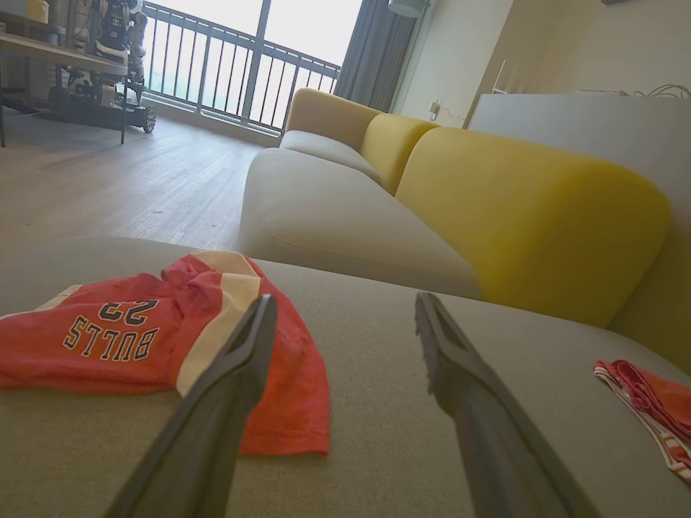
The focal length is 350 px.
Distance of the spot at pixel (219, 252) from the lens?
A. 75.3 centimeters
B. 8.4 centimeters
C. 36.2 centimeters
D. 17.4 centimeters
C
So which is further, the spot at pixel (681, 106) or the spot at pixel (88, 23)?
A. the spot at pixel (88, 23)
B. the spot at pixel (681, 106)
A
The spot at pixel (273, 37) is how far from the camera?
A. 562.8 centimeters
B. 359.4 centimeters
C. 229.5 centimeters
B
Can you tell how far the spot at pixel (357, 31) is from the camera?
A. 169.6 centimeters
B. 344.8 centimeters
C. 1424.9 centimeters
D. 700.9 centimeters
B
